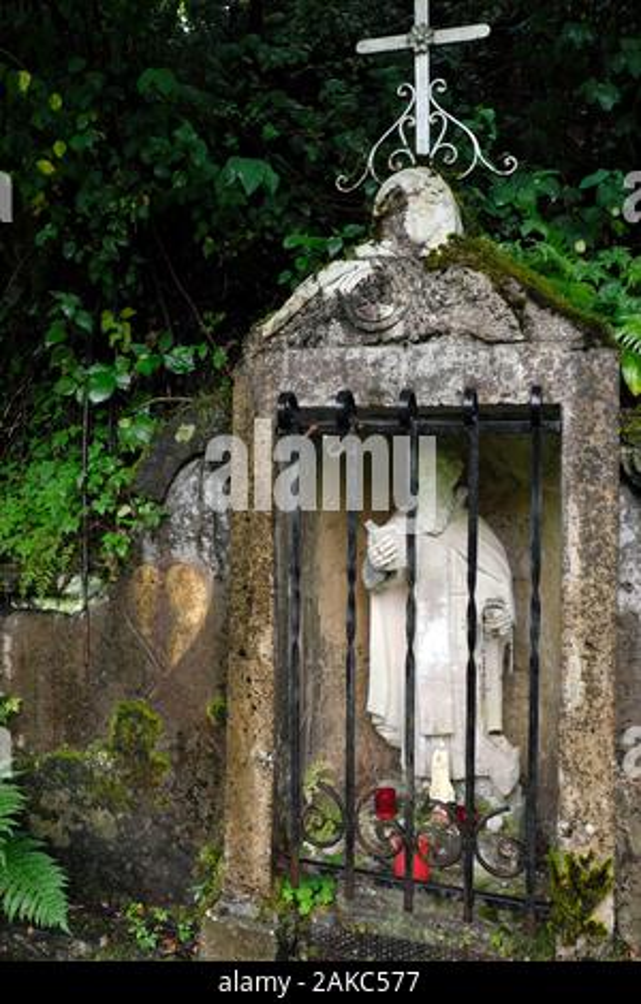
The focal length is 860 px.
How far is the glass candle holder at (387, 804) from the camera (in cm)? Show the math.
Endpoints: (385, 785), (385, 823)
Physical span ~ 12.6 cm
Span in the image = 823 - 785 = 38 px
Distance = focal length * physical span / span in the image = 860 * 12.6 / 38 = 285.2 cm
